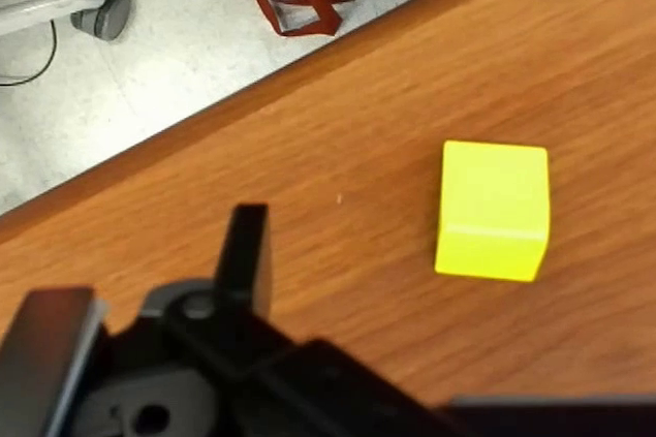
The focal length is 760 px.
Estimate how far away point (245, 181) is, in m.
0.233
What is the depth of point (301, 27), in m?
0.938
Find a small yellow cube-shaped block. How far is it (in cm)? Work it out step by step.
Location: (496, 175)
Endpoints: (489, 278), (499, 144)
Apparent size = √((499 - 489)² + (278 - 144)²) = 134 px
True size ≈ 3.9 cm
Depth = focal length · true size / apparent size = 760 · 3.9 / 134 = 22.1 cm
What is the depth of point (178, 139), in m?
0.237
